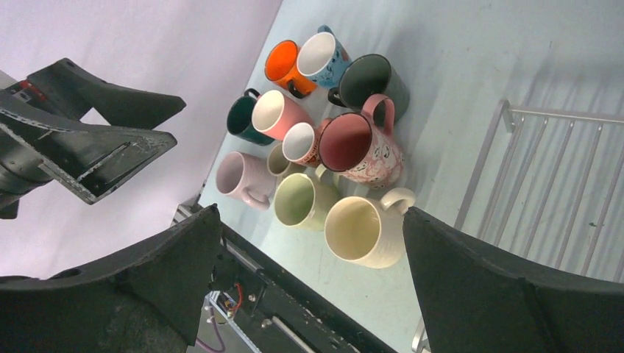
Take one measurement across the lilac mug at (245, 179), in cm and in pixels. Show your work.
True size: about 9.0 cm
Edges: (239, 199), (254, 156)
Apparent size = sqrt((254 - 239)^2 + (199 - 156)^2) = 46 px
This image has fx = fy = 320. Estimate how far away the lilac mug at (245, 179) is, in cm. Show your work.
Depth = focal length * true size / apparent size = 320 * 9.0 / 46 = 62.6 cm
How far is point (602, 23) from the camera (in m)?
0.389
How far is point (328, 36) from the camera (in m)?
0.534
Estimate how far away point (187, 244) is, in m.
0.109
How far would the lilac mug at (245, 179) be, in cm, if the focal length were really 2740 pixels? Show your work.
Depth = focal length * true size / apparent size = 2740 * 9.0 / 46 = 536.1 cm
